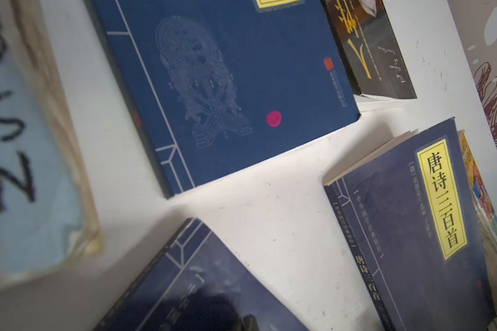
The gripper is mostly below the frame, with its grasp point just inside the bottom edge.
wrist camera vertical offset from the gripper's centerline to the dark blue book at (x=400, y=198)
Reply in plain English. Approximately 1.0 cm up.
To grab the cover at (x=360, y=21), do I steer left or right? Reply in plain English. Easy: right.
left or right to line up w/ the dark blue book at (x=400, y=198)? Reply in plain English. Hmm, right.
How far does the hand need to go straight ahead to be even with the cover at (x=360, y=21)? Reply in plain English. About 18.4 cm along the axis.
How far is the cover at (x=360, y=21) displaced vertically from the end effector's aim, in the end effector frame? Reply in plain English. Nudge it 12.9 cm up.
